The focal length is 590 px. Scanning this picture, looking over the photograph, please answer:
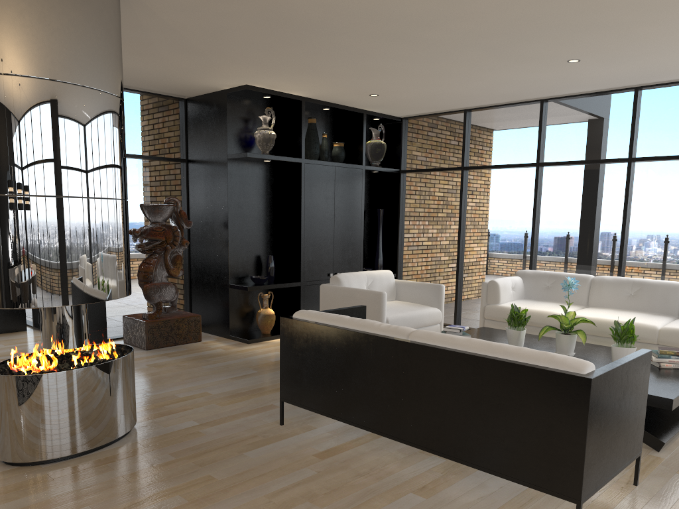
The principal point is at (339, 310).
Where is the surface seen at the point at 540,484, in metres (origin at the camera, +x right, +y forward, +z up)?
(0.92, 2.68, -0.80)

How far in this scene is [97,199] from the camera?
10.8 ft

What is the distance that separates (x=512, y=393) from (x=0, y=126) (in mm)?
2846

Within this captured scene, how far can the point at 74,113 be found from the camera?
3.14 metres

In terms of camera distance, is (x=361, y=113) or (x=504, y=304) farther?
(x=361, y=113)

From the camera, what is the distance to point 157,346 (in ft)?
20.2

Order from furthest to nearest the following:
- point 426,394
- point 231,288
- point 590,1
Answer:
point 231,288 > point 590,1 > point 426,394

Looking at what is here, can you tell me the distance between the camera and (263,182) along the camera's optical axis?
22.2ft

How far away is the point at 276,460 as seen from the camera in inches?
134

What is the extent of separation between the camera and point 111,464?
330cm

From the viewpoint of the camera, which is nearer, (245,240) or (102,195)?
(102,195)

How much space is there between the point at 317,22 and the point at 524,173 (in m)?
3.59

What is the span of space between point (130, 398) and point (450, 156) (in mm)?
5273

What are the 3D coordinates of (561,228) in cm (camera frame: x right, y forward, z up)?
(249, 656, 92)

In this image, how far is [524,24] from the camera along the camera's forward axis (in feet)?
13.2

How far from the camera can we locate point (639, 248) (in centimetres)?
602

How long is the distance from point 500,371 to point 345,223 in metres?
4.81

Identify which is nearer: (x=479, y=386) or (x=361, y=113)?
(x=479, y=386)

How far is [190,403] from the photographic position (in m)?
4.39

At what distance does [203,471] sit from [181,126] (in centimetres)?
488

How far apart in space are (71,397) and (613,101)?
5.79 meters

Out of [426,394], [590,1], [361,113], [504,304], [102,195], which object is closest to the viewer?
[426,394]

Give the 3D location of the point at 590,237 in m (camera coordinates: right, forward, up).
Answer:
(2.72, 6.35, 0.79)
